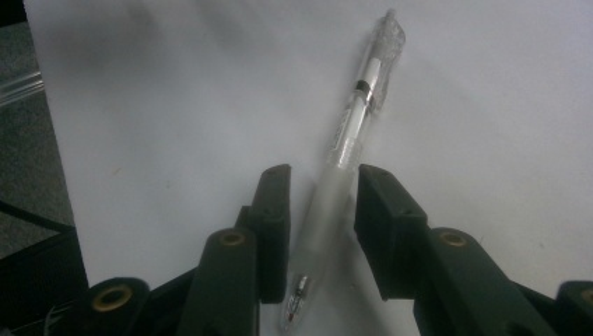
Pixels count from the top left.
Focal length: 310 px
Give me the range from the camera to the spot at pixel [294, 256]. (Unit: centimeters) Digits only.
10.3
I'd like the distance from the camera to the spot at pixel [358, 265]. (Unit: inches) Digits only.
4.1
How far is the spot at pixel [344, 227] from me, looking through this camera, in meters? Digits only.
0.110
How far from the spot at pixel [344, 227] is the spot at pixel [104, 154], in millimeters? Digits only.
100
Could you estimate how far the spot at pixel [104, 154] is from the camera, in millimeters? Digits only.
122
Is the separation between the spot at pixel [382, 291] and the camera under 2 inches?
no
